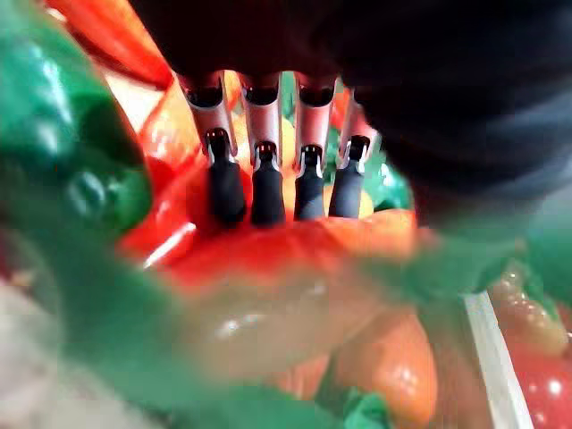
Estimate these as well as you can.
Query: What is the distance between the camera and point x=520, y=199?
a. 3.9 in
b. 2.6 in
Result: b
Query: Give me the range from the camera to point x=327, y=288.
a. 8.8 in
b. 2.5 in
c. 4.7 in
d. 16.7 in
Result: c
Query: What is the depth value of point x=51, y=176?
a. 9.5 in
b. 6.7 in
c. 4.8 in
d. 3.4 in
Result: d
